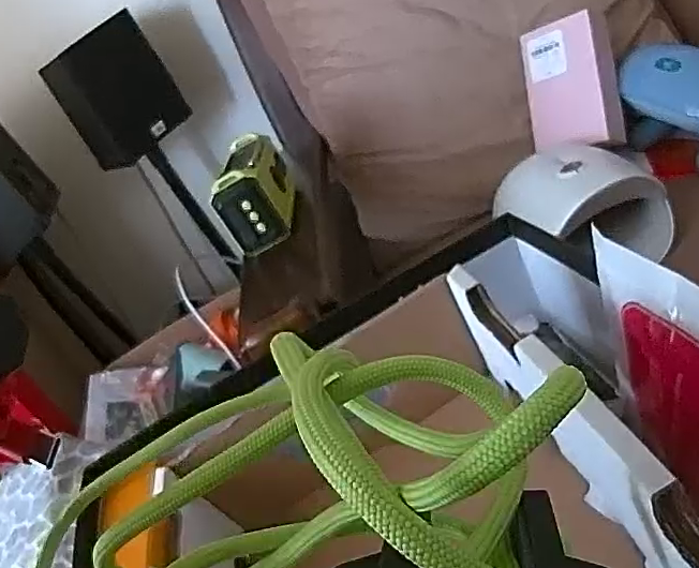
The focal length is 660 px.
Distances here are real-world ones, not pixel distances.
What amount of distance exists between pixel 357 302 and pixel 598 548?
0.627 ft

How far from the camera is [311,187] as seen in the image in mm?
798

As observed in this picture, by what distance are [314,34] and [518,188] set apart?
0.394 m

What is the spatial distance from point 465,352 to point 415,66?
631mm

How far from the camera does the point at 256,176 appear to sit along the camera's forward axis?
673 millimetres

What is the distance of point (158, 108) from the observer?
1029 mm

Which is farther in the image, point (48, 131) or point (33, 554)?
point (48, 131)

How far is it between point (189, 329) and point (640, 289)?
2.689ft

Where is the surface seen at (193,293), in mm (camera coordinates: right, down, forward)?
(-311, 15, 1297)

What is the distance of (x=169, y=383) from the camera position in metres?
0.881

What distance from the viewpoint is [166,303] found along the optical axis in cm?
130.9

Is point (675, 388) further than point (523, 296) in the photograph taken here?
No

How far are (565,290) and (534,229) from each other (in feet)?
0.123

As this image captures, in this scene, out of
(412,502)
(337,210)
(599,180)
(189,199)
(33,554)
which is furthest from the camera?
(189,199)

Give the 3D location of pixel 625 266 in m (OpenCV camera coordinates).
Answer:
(0.107, -0.008, 0.245)

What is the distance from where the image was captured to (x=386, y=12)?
867mm

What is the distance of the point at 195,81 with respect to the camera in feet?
3.859

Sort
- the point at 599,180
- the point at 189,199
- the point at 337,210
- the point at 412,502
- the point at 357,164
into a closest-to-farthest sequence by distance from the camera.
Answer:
the point at 412,502 < the point at 599,180 < the point at 337,210 < the point at 357,164 < the point at 189,199

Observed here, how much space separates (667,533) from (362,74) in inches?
31.91

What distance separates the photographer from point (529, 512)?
10.3 centimetres

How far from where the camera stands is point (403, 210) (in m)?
0.878

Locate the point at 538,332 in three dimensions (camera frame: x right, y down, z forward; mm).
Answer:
(107, 27, 367)
